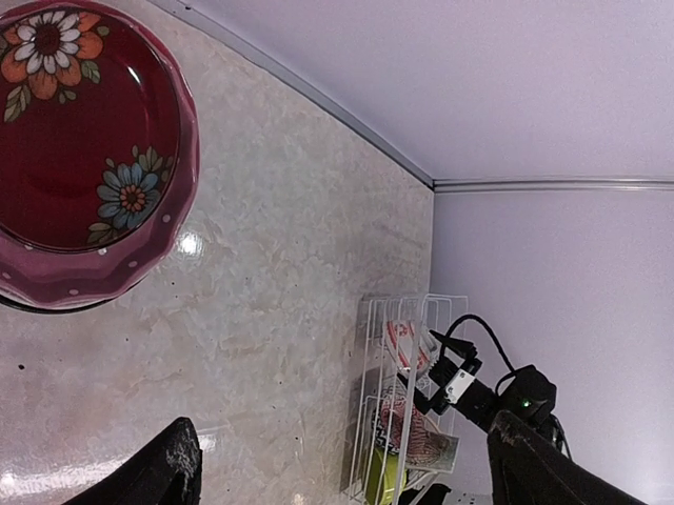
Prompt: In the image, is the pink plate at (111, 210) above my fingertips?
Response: Yes.

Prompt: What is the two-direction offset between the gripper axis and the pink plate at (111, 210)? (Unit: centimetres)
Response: Left by 14.5 cm / up by 2.1 cm.

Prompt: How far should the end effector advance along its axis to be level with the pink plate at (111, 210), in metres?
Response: 0.135 m.

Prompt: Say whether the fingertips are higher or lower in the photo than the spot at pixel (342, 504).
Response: Higher.

